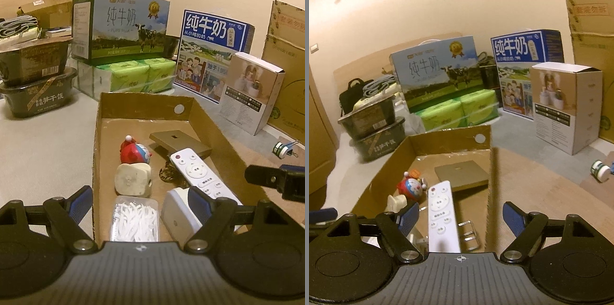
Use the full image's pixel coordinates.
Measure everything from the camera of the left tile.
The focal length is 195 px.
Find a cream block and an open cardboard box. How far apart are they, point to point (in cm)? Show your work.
Cream block: pixel (132, 180), depth ≈ 24.8 cm
Open cardboard box: pixel (144, 107), depth ≈ 42.0 cm
Offset in the image plane ≈ 12.6 cm
Depth offset = 42.0 - 24.8 = 17.2 cm
Distance = √(offset in the image plane² + depth offset²) = √(12.6² + 17.2²) = 21.3 cm
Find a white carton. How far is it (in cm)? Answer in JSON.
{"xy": [250, 94], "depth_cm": 41.8}
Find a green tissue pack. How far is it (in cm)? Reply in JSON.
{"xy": [136, 75], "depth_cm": 47.2}
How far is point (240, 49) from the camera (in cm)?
45.7
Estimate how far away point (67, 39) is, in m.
0.383
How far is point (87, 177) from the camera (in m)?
0.284
